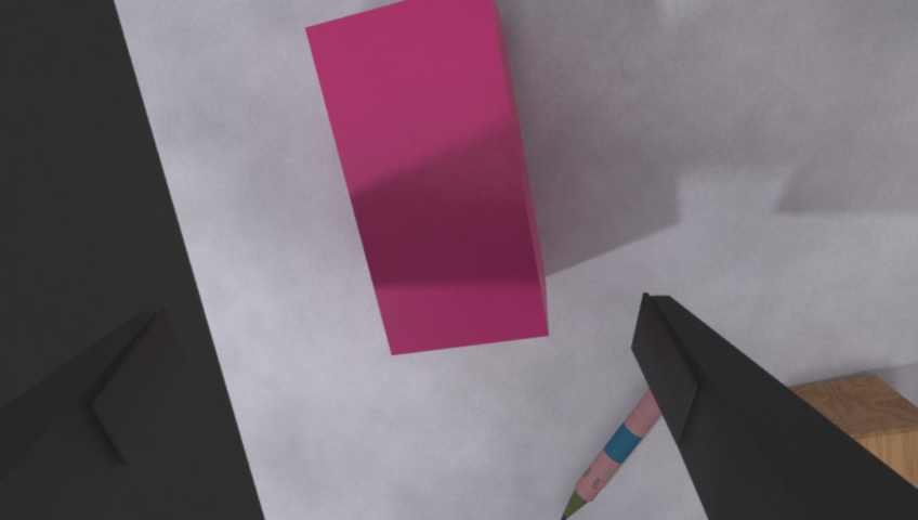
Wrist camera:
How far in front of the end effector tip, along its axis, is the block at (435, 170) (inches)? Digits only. 0.9
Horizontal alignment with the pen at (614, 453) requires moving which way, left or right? right
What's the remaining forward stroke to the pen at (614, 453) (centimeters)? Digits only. 2.4
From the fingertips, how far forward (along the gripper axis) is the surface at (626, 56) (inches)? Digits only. 2.6
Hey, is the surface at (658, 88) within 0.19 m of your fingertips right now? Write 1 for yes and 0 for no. 1
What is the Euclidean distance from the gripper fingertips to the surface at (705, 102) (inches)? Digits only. 4.3
